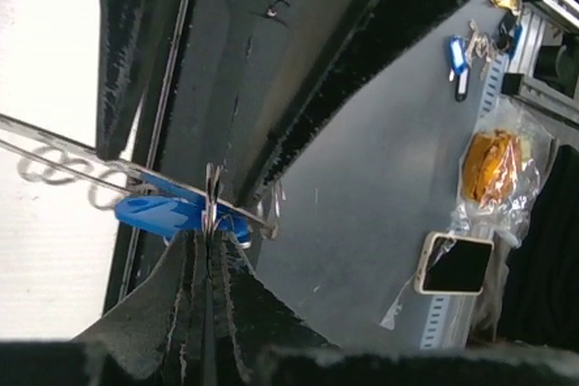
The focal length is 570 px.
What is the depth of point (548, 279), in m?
0.983
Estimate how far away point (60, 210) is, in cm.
41.3
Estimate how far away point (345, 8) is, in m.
0.088
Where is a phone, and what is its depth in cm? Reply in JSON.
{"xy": [452, 264], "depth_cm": 73.8}
